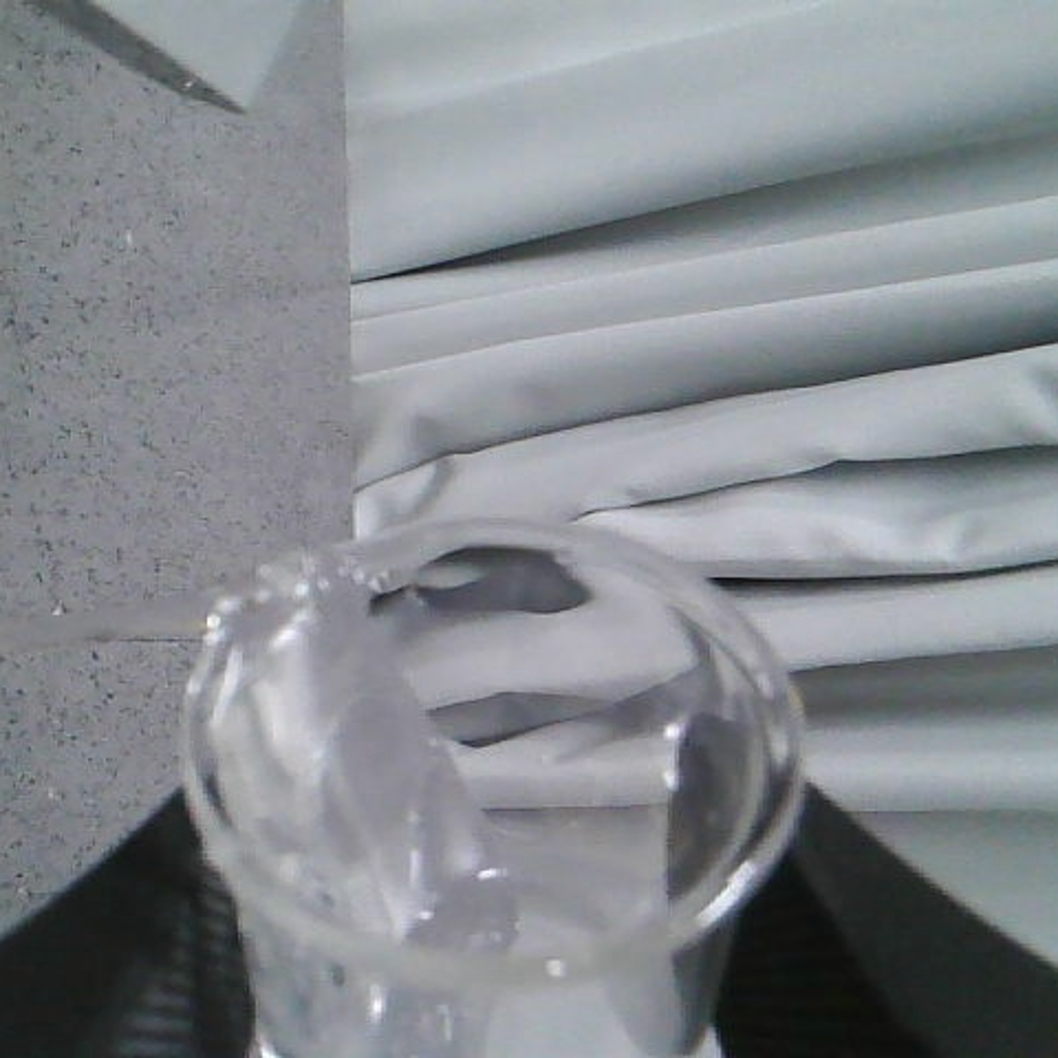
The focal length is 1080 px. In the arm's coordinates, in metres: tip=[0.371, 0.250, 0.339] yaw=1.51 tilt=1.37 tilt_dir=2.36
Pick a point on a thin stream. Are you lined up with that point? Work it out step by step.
Thin stream: pixel (91, 631)
Going straight down, the gripper lands at: (503, 798)
Error right in the image ≈ 0.184 m, ignoring height (the point only appears left of the landing spot because of the viewpoint)
Error up in the image ≈ 0.110 m
Image right, in the arm's axes = (cos(yaw), sin(yaw)) = (cos(1.51), sin(1.51)) = (0.061, 0.998)
Image up, in the arm's axes = (-sin(yaw), cos(yaw)) = (-0.998, 0.061)
Move = error right * image right + error up * image up = 0.184 * (0.061, 0.998) + 0.110 * (-0.998, 0.061) = (-0.099, 0.190) m
Target = tip + move = (0.371, 0.250) + (-0.099, 0.190) = (0.272, 0.440) m
Length of the move = sqrt((-0.099)^2 + 0.190^2) = 0.214 m
Lined up (within 0.02 m)? 0.214 >= 0.02, so no
